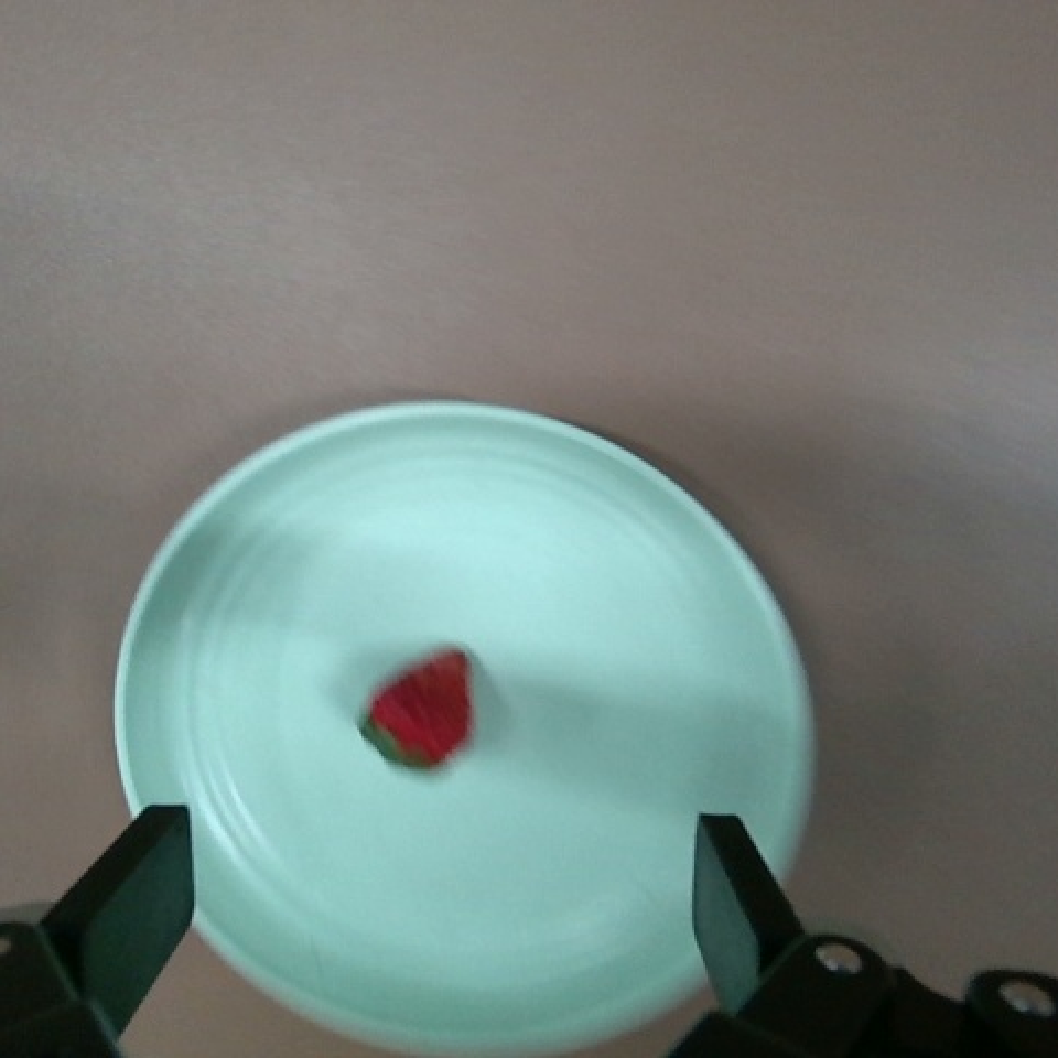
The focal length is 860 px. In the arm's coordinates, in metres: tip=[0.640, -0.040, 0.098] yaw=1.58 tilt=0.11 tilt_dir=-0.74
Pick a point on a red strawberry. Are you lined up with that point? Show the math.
Red strawberry: at (415, 726)
Going straight down, the gripper lands at: (488, 688)
Gap right in the picture ≈ -0.019 m
Gap up in the picture ≈ -0.002 m
Picture right, in the arm's axes = (cos(yaw), sin(yaw)) = (cos(1.58), sin(1.58)) = (-0.009, 1.000)
Picture up, in the arm's axes = (-sin(yaw), cos(yaw)) = (-1.000, -0.009)
Move = gap right · picture right + gap up · picture up = -0.019 · (-0.009, 1.000) + (-0.002) · (-1.000, -0.009) = (0.002, -0.019) m
Goal = tip + move = (0.640, -0.040) + (0.002, -0.019) = (0.642, -0.059) m
Length of the move = √(0.002² + (-0.019)²) = 0.019 m
Lined up (within 0.02 m)? 0.019 < 0.02, so yes
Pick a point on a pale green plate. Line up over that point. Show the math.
Pale green plate: at (494, 902)
Going straight down, the gripper lands at: (488, 688)
Gap right in the picture ≈ 0.000 m
Gap up in the picture ≈ -0.073 m
Picture right, in the arm's axes = (cos(yaw), sin(yaw)) = (cos(1.58), sin(1.58)) = (-0.009, 1.000)
Picture up, in the arm's axes = (-sin(yaw), cos(yaw)) = (-1.000, -0.009)
Move = gap right · picture right + gap up · picture up = 0.000 · (-0.009, 1.000) + (-0.073) · (-1.000, -0.009) = (0.073, 0.001) m
Goal = tip + move = (0.640, -0.040) + (0.073, 0.001) = (0.713, -0.039) m
Length of the move = √(0.073² + 0.001²) = 0.073 m
Lined up before the move (within 0.02 m)? 0.073 ≥ 0.02, so no
